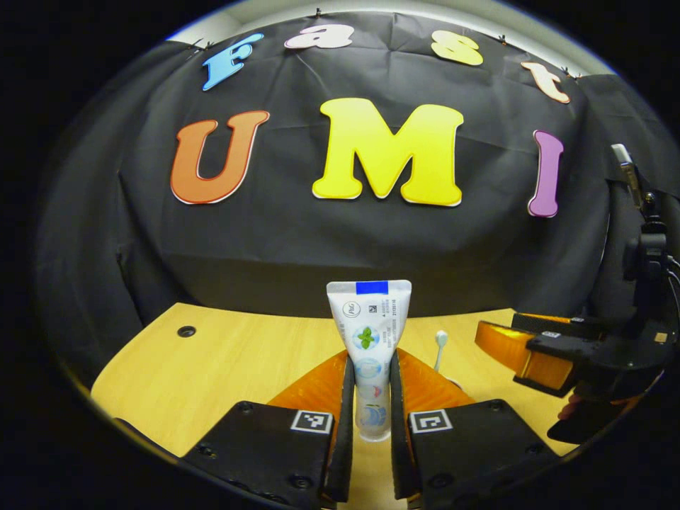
**Question:** Which one is closer to the lens, the white toothpaste tube at pixel [369, 326] or the wooden desktop at pixel [243, 354], in this image?
**Answer:** the white toothpaste tube

**Question:** From where this photo was taken, how far away is point [442, 155]?
**Answer:** approximately 45.2 centimetres

**Question:** How long would a straight line from the wooden desktop at pixel [243, 354] to the white toothpaste tube at pixel [369, 326] be?
**Answer:** approximately 42.9 centimetres

**Question:** Length of the straight line joining point [376, 151] and point [415, 146]?
**Answer:** approximately 9.4 centimetres

**Question:** From where this photo was taken, how far away is point [496, 299]?
**Answer:** approximately 57.1 centimetres

**Question:** Please report the distance between the lens and point [415, 146].
**Answer:** approximately 45.3 centimetres

**Question:** Tell me how far into the scene point [377, 161] sits, measured from the camera.
**Answer:** approximately 46.8 centimetres

**Question:** Determine whether point [324, 229] is located at a distance greater than 36 centimetres from the camera.
**Answer:** yep

